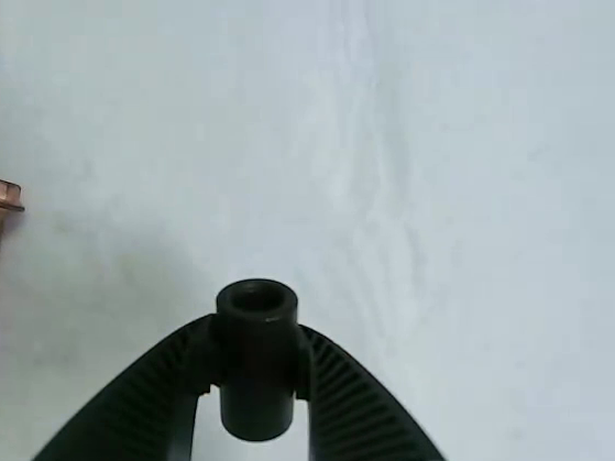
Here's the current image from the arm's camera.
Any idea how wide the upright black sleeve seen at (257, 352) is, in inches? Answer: Approx. 0.8 in.
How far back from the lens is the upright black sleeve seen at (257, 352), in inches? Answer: Approx. 4.8 in.
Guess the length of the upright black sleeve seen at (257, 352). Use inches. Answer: Approx. 1.7 in.
